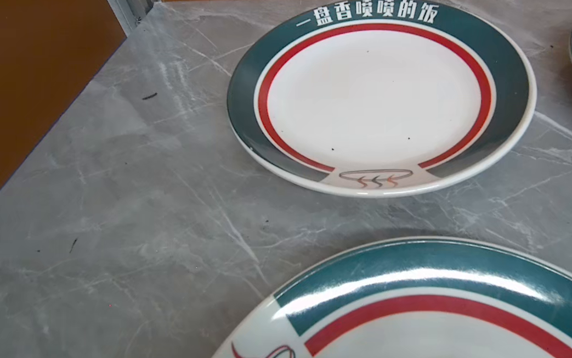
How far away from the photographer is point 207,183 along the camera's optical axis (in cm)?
24.0

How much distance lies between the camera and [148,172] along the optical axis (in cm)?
25.7

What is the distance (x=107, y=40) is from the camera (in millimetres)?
415

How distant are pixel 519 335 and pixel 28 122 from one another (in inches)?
14.16

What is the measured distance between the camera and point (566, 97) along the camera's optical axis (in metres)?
0.228

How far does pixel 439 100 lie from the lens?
24.2 centimetres

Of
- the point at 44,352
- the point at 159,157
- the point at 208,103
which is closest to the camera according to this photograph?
the point at 44,352

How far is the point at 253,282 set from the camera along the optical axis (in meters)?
0.192

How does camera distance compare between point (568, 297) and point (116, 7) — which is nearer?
point (568, 297)

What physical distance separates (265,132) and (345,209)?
7.1 centimetres

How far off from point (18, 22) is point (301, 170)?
0.893 ft

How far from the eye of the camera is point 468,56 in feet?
0.843

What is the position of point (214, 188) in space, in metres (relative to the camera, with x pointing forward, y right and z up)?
(0.237, -0.042, -0.005)

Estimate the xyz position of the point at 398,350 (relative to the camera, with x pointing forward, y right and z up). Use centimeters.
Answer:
(15.3, 4.9, -6.8)

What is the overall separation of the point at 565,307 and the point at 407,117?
0.139 m

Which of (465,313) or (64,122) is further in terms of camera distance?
(64,122)

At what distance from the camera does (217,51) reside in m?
0.341

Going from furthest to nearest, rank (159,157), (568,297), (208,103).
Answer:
(208,103), (159,157), (568,297)

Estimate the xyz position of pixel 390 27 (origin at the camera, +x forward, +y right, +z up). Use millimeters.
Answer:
(297, 88, 118)

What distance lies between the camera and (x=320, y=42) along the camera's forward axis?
30.3 cm

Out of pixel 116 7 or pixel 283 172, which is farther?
pixel 116 7

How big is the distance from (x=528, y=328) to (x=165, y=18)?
0.402 meters

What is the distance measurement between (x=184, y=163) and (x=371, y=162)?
12.4 centimetres
